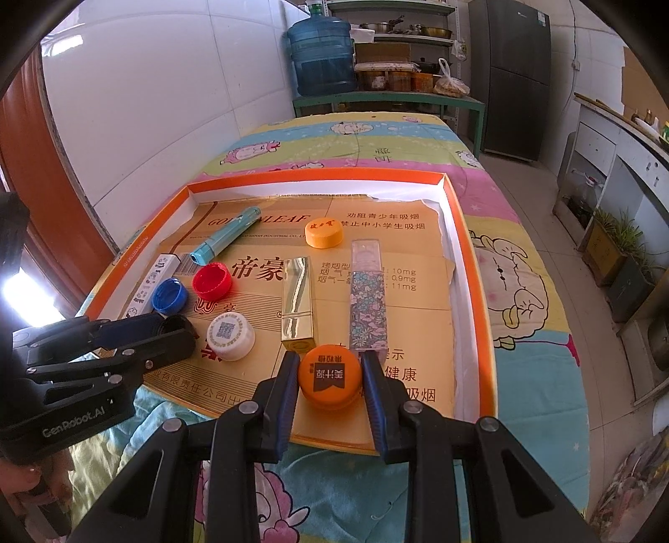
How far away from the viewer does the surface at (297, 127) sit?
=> 49.0 centimetres
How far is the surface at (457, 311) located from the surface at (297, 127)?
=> 53.8 centimetres
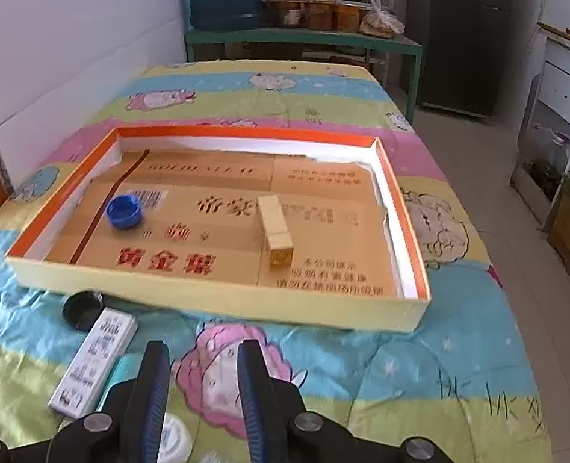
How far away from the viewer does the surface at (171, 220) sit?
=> 29.6 centimetres
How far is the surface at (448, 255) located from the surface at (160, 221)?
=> 24.6 centimetres
